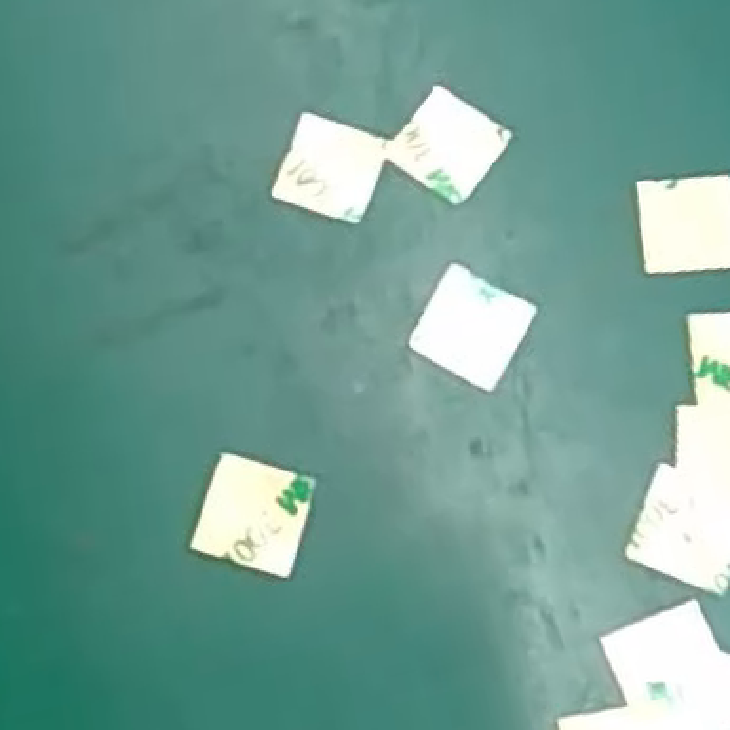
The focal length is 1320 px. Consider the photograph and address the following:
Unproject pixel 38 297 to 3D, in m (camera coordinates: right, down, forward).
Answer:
(-0.052, -0.011, 0.211)

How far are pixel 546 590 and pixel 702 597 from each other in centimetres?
2.3

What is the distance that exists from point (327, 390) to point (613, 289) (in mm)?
48

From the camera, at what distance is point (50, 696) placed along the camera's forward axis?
0.198 m

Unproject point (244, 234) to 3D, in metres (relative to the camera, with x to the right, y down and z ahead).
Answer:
(-0.019, -0.021, 0.213)

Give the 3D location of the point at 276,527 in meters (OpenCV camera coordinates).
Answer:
(-0.013, 0.025, 0.202)

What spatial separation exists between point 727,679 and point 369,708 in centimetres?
5.2

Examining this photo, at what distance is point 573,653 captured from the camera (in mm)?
197

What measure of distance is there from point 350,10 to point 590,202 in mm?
52

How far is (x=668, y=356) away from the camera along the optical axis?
205 mm

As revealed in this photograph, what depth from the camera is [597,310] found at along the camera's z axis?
0.678 feet

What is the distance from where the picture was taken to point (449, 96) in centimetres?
21.4

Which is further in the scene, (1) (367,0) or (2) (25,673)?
(1) (367,0)

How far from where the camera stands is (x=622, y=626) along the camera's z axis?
19.7 cm

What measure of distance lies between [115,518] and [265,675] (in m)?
0.033

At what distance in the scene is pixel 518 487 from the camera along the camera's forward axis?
0.664 ft

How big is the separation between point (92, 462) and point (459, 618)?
0.199ft

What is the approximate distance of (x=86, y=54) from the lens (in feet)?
0.721

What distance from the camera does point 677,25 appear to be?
216 millimetres
